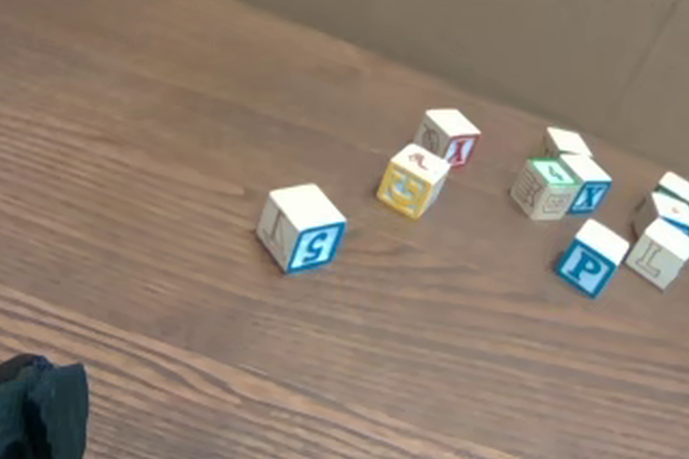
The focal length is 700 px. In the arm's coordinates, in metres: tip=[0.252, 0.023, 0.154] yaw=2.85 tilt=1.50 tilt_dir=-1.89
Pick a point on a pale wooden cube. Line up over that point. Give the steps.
Pale wooden cube: at (302, 227)
Going straight down, the gripper lands: below the image
Error right in the image ≈ -0.002 m
Error up in the image ≈ 0.209 m
Image right, in the arm's axes = (cos(yaw), sin(yaw)) = (cos(2.85), sin(2.85)) = (-0.958, 0.287)
Image up, in the arm's axes = (-sin(yaw), cos(yaw)) = (-0.287, -0.958)
Move = error right × image right + error up × image up = -0.002 × (-0.958, 0.287) + 0.209 × (-0.287, -0.958) = (-0.058, -0.201) m
Target = tip + move = (0.252, 0.023) + (-0.058, -0.201) = (0.194, -0.178) m
Length of the move = √((-0.058)² + (-0.201)²) = 0.209 m
Lined up to begin with (within 0.02 m)? 0.209 ≥ 0.02, so no
